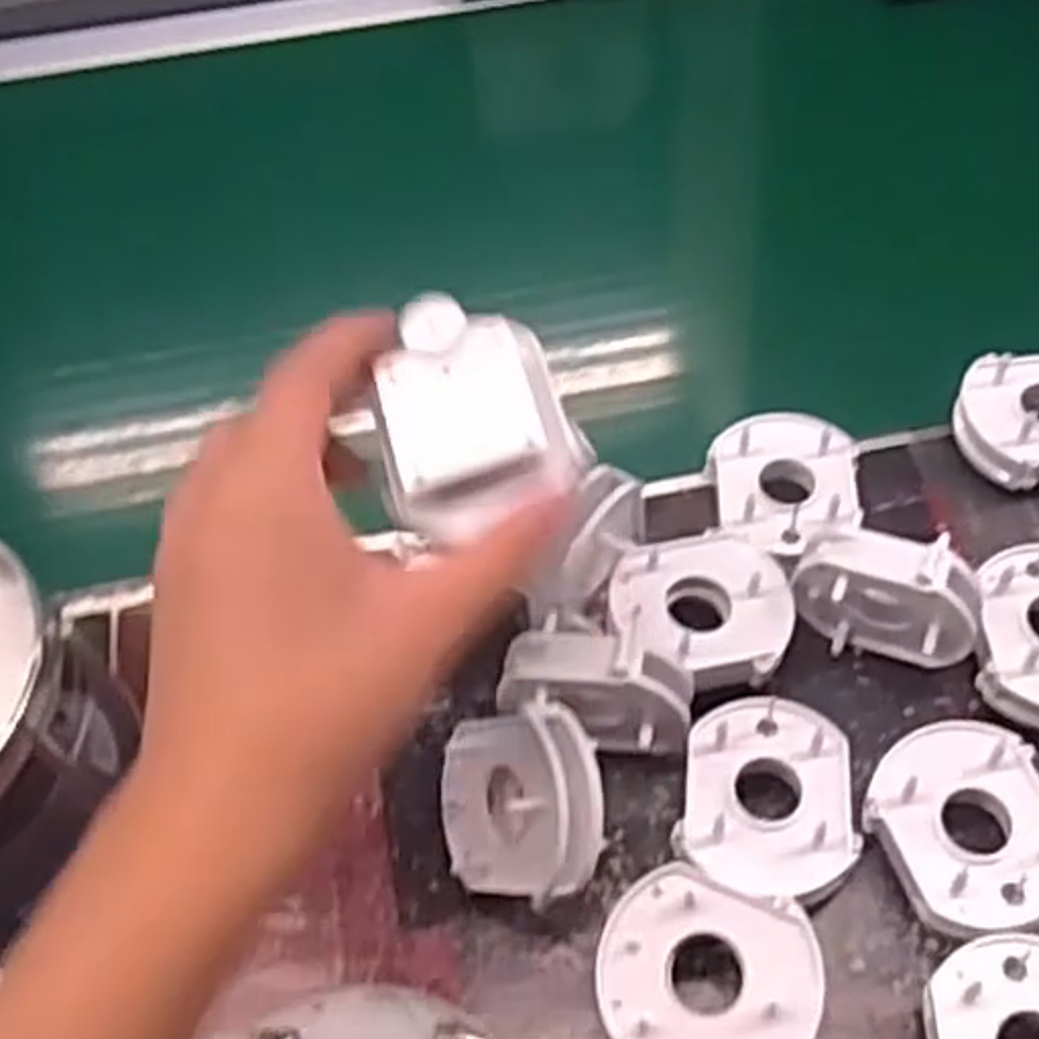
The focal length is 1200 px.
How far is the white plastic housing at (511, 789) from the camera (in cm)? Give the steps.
Opposite edges: (538, 697), (538, 908)
Real size ≈ 7.4 cm
Apparent size = 908 - 697 = 211 px
Depth = focal length · real size / apparent size = 1200 · 7.4 / 211 = 42.1 cm
